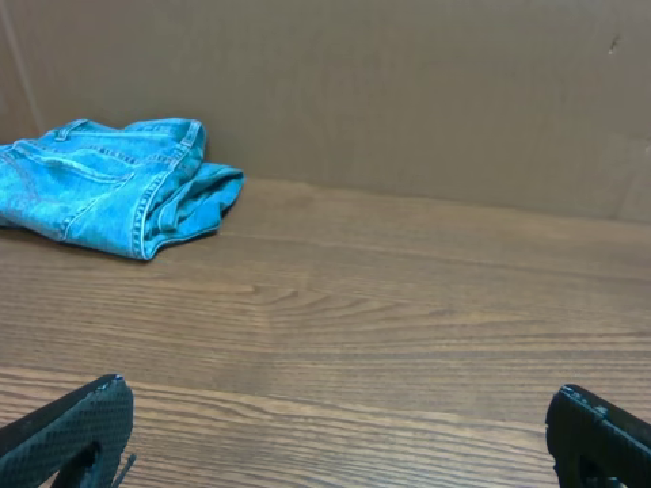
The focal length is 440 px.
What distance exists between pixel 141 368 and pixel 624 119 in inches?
23.80

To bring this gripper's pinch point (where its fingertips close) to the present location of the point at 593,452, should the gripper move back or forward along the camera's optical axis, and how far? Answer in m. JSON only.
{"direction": "back", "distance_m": 0.018}

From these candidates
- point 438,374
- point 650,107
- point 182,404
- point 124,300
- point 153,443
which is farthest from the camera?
point 650,107

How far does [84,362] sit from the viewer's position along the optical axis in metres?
0.31

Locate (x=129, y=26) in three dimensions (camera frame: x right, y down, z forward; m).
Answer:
(-0.233, -0.260, 0.532)

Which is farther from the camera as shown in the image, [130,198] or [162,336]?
[130,198]

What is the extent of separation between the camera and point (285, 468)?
0.26 metres

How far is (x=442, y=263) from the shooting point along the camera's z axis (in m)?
0.47

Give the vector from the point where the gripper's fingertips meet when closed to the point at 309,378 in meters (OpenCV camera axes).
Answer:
(-0.014, 0.063, 0.220)

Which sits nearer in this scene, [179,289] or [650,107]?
[179,289]

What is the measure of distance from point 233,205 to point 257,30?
0.21 metres

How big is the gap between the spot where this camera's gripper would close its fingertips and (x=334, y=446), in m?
0.20

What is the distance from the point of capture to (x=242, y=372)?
0.32 metres

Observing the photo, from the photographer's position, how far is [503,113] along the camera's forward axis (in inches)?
21.43

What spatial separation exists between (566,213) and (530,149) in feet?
0.38

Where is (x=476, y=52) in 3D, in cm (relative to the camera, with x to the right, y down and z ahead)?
(17.9, -22.7, 51.1)

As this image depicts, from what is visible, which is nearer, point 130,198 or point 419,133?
point 130,198

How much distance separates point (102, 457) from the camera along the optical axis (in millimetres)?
86

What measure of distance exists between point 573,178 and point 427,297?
0.32 m

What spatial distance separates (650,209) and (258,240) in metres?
0.54

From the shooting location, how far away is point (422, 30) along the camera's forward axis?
1.655 ft

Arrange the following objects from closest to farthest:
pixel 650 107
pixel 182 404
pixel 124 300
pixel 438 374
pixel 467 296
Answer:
pixel 182 404 < pixel 438 374 < pixel 124 300 < pixel 467 296 < pixel 650 107

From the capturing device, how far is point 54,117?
1.985 feet

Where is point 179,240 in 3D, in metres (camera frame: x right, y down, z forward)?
(-0.149, -0.003, 0.460)

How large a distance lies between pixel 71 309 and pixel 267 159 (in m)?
0.33

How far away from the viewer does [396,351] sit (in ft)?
1.14

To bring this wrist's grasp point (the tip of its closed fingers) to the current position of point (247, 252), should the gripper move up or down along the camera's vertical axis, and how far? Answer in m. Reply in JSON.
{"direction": "up", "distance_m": 0.025}
